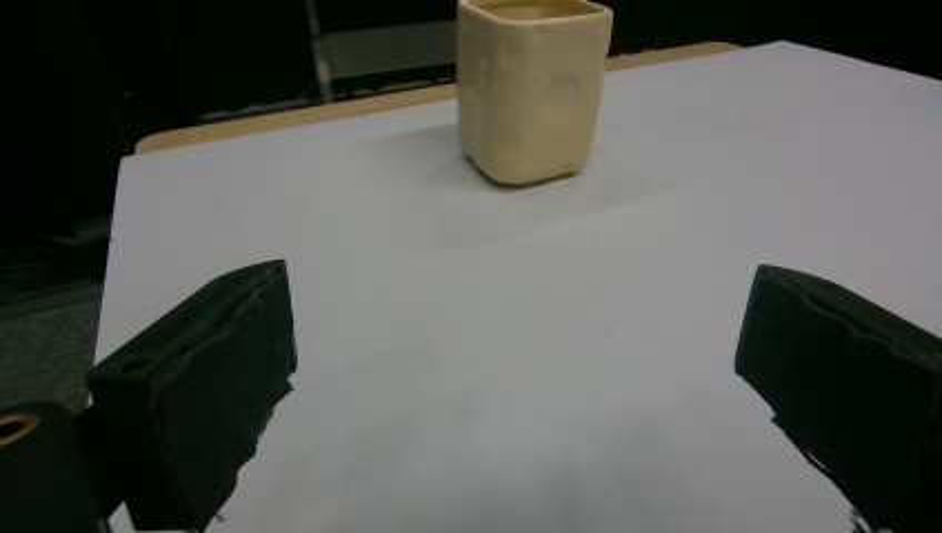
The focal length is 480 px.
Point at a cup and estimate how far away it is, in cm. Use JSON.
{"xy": [532, 41], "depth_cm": 27.9}
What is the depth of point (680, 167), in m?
0.374
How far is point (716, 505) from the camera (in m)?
0.174
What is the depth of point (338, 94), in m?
1.841
